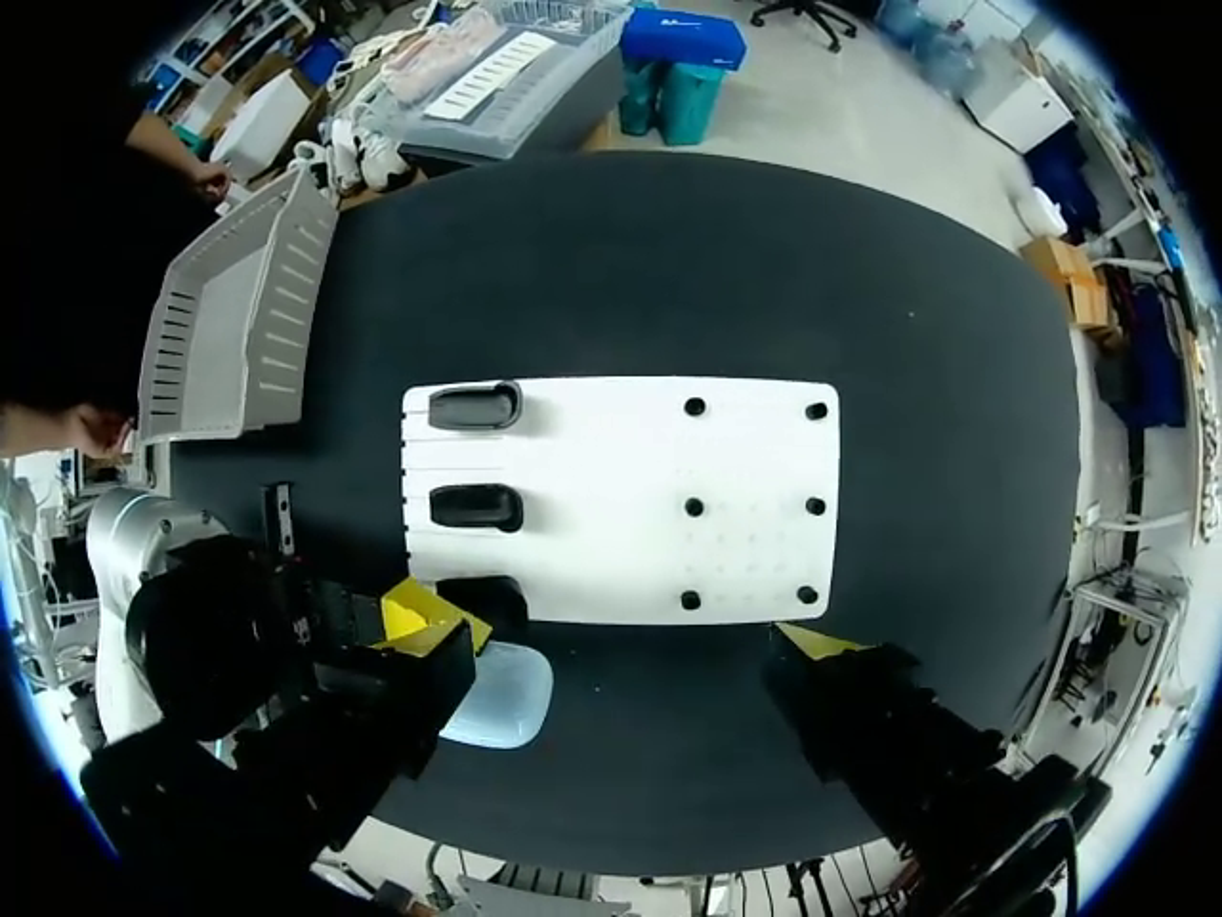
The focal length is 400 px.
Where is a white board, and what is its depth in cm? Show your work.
Pixel: (604, 457)
Edges: (621, 379), (621, 621)
Size in pixels = 621 - 379 = 242 px
Physical size ~ 15.6 cm
Distance from the camera = focal length * physical size / size in pixels = 400 * 15.6 / 242 = 25.8 cm
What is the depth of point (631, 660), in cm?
26.3
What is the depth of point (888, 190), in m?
0.88
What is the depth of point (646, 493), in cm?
24.7
